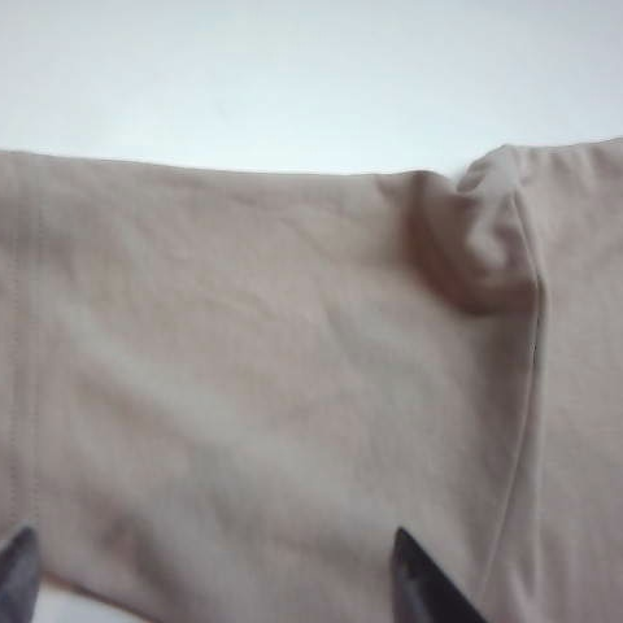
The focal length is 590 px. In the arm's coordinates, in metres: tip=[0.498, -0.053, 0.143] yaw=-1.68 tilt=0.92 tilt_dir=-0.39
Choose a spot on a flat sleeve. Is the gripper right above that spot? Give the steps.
Flat sleeve: at (217, 351)
Going straight down, the gripper lands at: (125, 541)
Offset right in the image ≈ 0.023 m
Offset up in the image ≈ 0.062 m
Image right, in the arm's axes = (cos(yaw), sin(yaw)) = (cos(-1.68), sin(-1.68)) = (-0.109, -0.994)
Image up, in the arm's axes = (-sin(yaw), cos(yaw)) = (0.994, -0.109)
Move = offset right · image right + offset up · image up = 0.023 · (-0.109, -0.994) + 0.062 · (0.994, -0.109) = (0.059, -0.030) m
New position = tip + move = (0.498, -0.053) + (0.059, -0.030) = (0.557, -0.083) m
Distance to move = √(0.059² + (-0.030)²) = 0.066 m
Lined up (within 0.02 m)? 0.066 ≥ 0.02, so no
